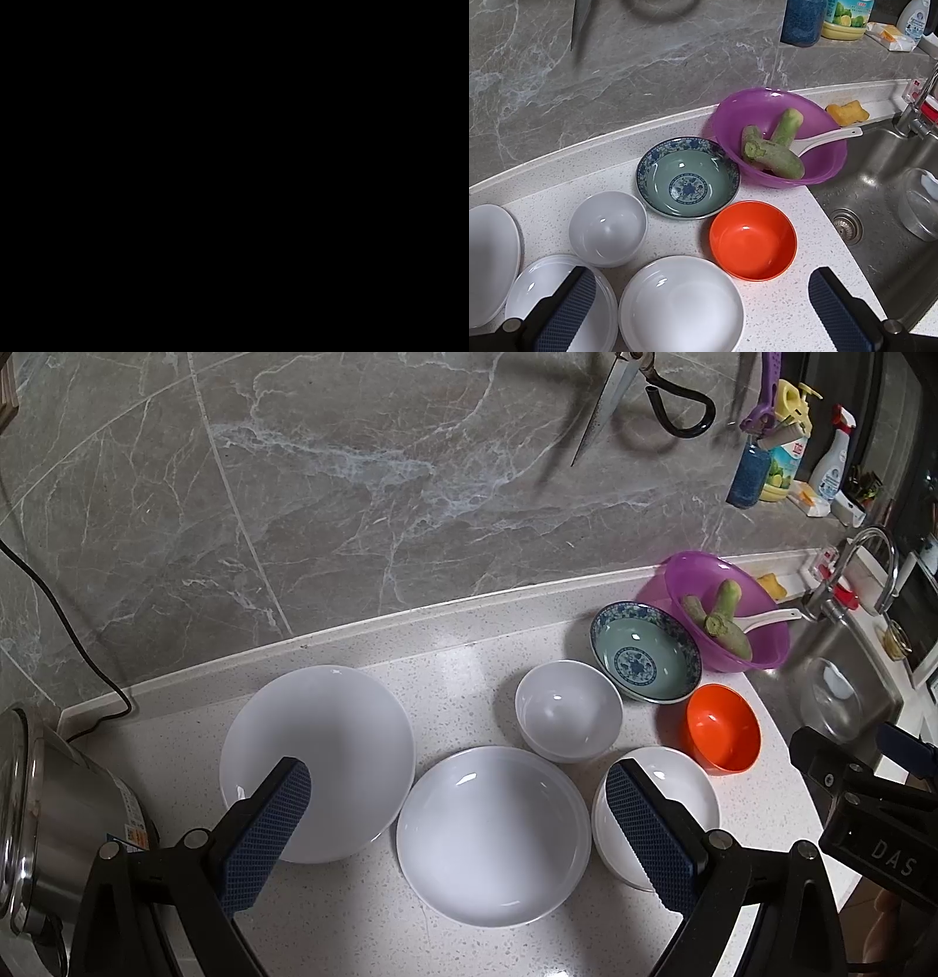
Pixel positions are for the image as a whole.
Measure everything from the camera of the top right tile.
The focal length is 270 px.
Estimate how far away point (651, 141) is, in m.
0.434
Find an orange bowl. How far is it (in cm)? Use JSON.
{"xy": [753, 240], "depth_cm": 37.9}
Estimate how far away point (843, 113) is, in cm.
51.3
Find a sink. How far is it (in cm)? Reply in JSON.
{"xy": [898, 161], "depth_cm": 61.3}
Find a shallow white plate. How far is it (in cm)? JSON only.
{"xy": [526, 285], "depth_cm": 32.4}
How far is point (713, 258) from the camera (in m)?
0.365
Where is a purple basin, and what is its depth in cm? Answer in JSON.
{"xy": [731, 122], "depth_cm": 42.3}
